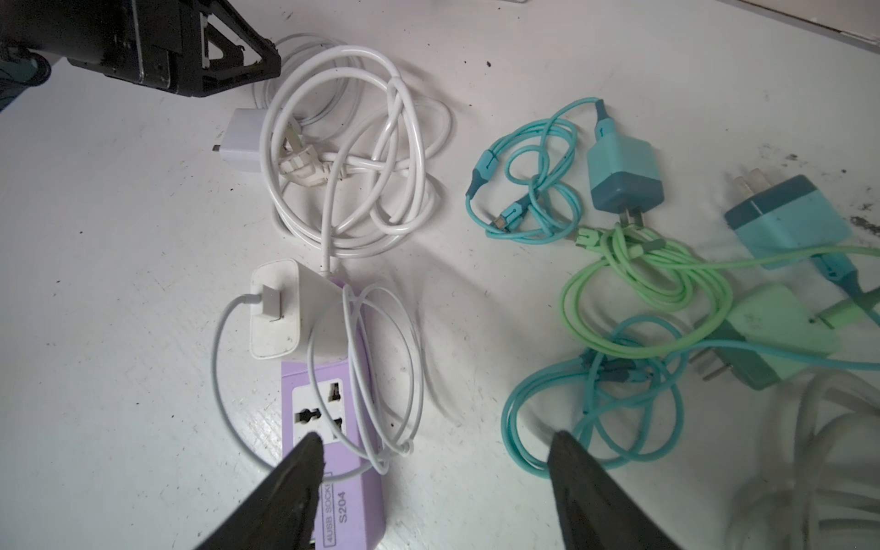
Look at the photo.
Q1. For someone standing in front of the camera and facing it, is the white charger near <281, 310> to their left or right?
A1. Right.

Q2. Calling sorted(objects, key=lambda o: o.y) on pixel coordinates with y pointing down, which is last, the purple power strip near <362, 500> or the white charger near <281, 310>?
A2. The purple power strip.

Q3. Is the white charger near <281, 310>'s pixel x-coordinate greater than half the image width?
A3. No.

